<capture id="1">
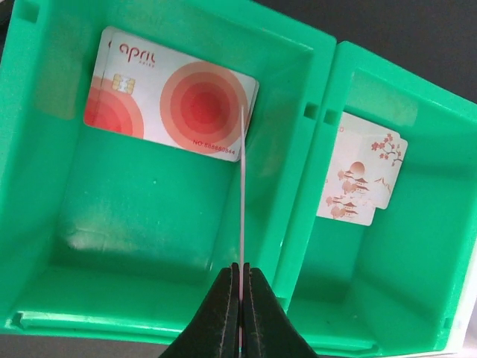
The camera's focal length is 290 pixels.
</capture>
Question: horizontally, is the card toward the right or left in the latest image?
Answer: left

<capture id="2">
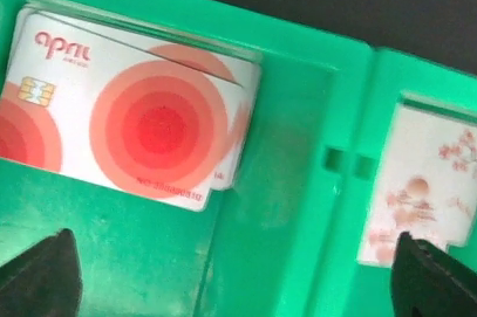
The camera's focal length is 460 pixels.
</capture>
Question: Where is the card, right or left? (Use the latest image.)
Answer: left

